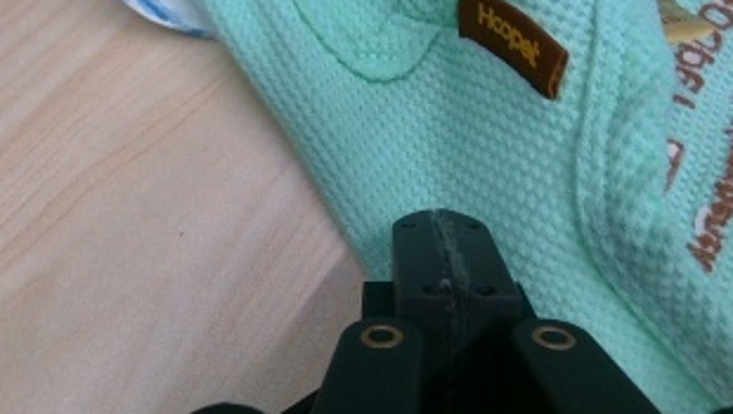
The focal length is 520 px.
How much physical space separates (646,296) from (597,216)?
1.8 cm

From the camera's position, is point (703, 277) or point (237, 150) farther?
point (237, 150)

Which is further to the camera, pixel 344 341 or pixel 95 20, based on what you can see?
pixel 95 20

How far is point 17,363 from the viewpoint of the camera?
0.359 feet

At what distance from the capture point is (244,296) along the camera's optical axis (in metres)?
0.11

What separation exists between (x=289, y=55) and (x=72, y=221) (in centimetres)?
6.3

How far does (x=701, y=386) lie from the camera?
0.09 m

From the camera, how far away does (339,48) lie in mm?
112

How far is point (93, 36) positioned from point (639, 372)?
15.0cm

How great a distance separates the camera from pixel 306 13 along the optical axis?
11.3cm

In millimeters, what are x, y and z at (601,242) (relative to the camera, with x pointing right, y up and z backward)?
(44, -7, -93)

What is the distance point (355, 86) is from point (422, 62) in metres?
0.02

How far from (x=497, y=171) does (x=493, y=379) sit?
0.135ft

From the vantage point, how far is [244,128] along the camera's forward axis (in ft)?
0.42

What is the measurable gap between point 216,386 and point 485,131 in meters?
0.08

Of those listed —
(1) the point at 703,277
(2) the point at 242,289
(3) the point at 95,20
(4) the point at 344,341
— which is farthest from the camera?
(3) the point at 95,20

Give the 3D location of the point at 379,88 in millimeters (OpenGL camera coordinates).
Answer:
(3, 26, -113)

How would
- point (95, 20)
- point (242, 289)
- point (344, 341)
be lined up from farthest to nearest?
point (95, 20)
point (242, 289)
point (344, 341)

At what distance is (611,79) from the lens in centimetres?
9.5

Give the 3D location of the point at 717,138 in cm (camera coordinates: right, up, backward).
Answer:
(7.6, 1.5, -10.8)

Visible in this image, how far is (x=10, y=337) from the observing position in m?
0.11

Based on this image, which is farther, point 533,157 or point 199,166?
point 199,166

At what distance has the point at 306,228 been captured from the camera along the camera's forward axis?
4.67 inches
